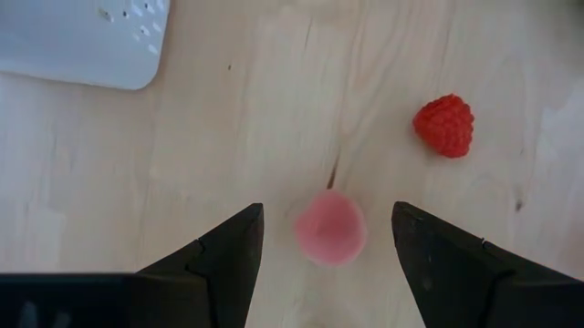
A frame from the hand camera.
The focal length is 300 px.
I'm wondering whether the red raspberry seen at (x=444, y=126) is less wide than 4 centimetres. Yep
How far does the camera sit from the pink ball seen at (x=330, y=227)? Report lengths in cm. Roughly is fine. About 13 centimetres
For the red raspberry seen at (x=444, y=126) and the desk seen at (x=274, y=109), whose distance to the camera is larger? The desk
